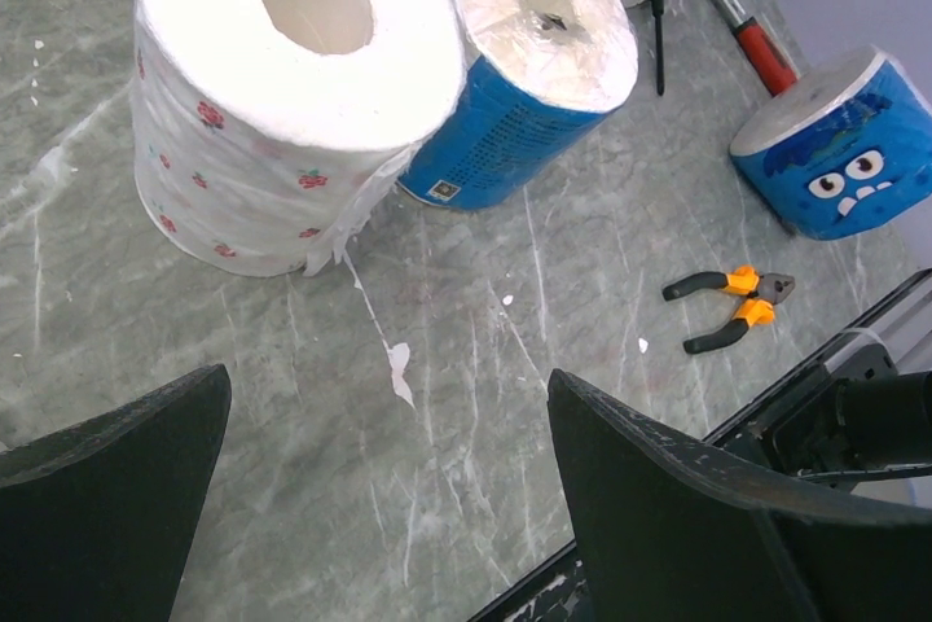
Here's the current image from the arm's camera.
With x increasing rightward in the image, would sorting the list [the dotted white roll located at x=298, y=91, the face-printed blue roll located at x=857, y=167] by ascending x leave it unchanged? yes
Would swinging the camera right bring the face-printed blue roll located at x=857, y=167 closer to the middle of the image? yes
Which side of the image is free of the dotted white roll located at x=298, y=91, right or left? right
